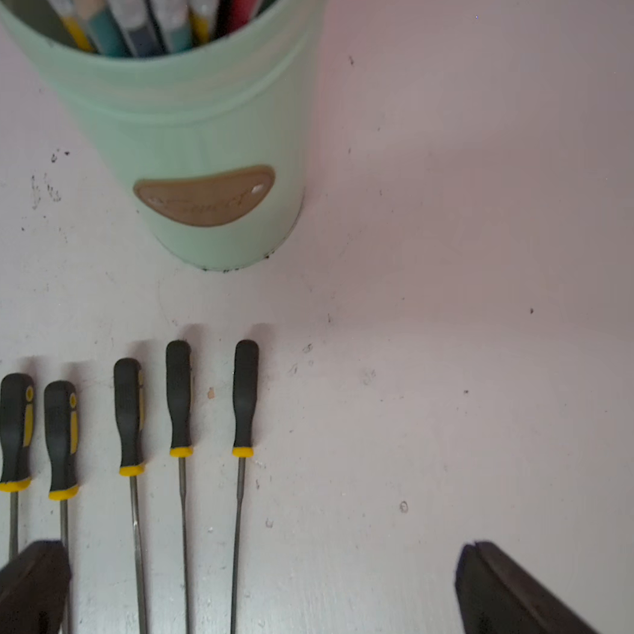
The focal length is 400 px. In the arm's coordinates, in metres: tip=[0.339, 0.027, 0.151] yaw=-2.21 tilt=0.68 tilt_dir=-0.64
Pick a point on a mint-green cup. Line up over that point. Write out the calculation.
Mint-green cup: at (195, 122)
Spot straight below the gripper: (273, 486)
Gap right in the image ≈ -0.025 m
Gap up in the image ≈ 0.115 m
Image right, in the arm's axes = (cos(yaw), sin(yaw)) = (cos(-2.21), sin(-2.21)) = (-0.597, -0.803)
Image up, in the arm's axes = (-sin(yaw), cos(yaw)) = (0.803, -0.597)
Move = gap right · image right + gap up · image up = -0.025 · (-0.597, -0.803) + 0.115 · (0.803, -0.597) = (0.107, -0.049) m
Goal = tip + move = (0.339, 0.027) + (0.107, -0.049) = (0.446, -0.022) m
Distance to move = √(0.107² + (-0.049)²) = 0.118 m
Lined up already (within 0.02 m)? 0.118 ≥ 0.02, so no
